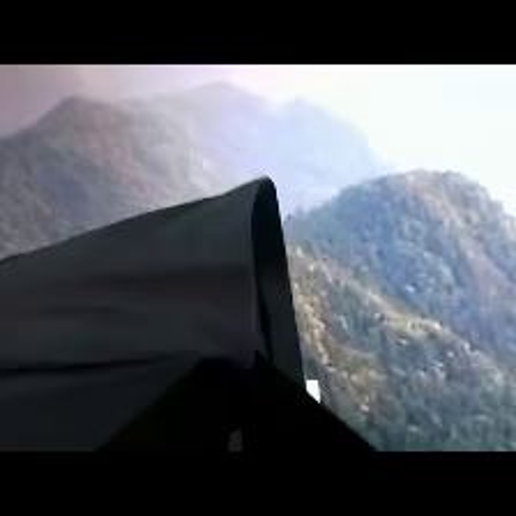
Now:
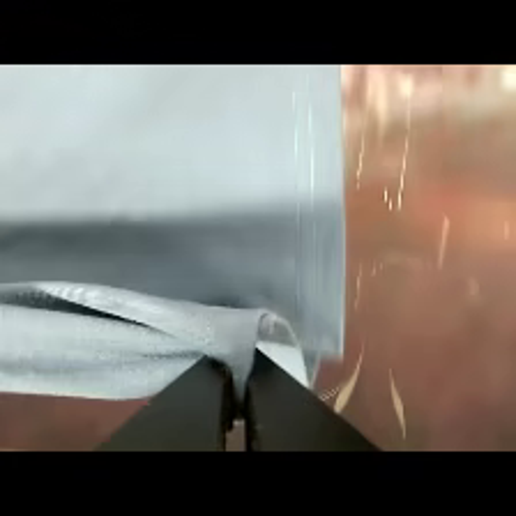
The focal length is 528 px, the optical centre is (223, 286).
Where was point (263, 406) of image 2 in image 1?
on the gripper
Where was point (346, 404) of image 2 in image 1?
out of view
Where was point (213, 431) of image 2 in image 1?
on the gripper
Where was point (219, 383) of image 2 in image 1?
on the gripper
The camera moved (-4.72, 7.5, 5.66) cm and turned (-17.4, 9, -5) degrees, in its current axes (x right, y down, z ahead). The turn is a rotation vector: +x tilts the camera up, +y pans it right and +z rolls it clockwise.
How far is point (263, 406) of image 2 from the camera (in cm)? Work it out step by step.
Same point in image 1: it moves with the camera, so can't triangulate
Depth by eye ≈ 12.1 cm
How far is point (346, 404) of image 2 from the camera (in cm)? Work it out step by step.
Same point in image 1: out of view, so can't triangulate
Depth by eye ≈ 28.4 cm
